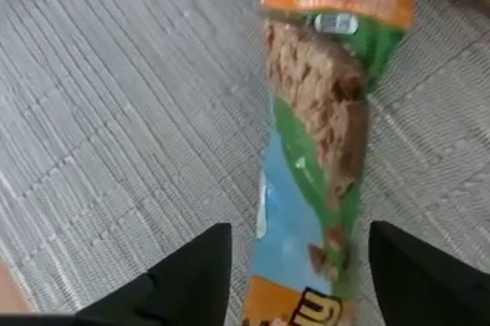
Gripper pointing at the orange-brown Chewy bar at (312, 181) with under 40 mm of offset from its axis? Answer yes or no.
yes
